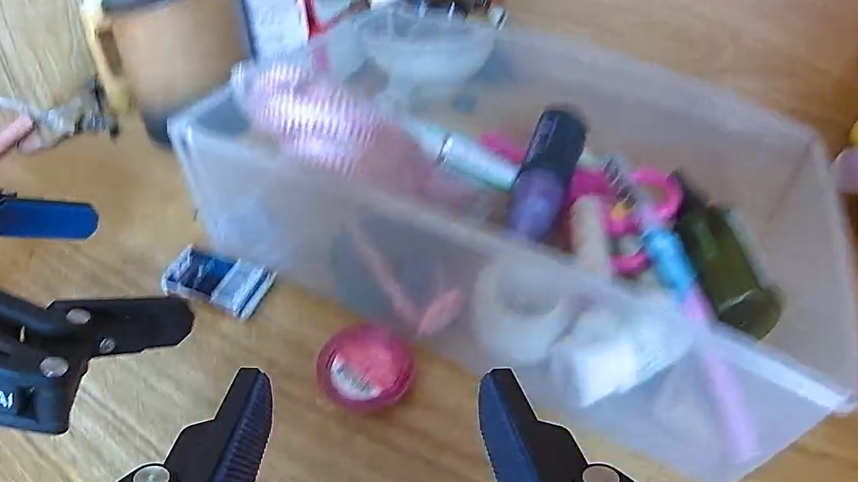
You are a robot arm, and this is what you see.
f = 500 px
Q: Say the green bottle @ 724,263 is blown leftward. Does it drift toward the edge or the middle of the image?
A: The middle
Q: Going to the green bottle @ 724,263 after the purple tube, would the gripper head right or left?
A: Right
